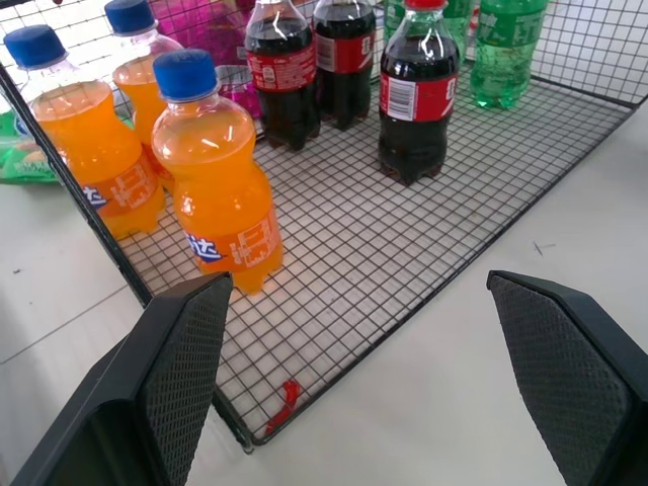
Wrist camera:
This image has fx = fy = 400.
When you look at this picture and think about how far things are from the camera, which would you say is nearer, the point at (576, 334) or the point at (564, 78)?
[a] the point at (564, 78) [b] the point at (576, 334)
[b] the point at (576, 334)
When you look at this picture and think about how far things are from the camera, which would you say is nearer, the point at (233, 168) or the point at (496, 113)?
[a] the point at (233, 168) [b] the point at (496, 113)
[a] the point at (233, 168)
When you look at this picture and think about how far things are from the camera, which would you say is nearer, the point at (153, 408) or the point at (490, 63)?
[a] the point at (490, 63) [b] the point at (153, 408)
[b] the point at (153, 408)
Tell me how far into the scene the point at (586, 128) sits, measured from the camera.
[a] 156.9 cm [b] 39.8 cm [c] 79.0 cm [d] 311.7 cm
[b] 39.8 cm
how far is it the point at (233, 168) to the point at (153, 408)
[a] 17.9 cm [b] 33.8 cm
[a] 17.9 cm
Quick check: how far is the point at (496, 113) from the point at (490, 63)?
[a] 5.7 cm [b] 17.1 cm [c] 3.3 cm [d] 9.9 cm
[a] 5.7 cm
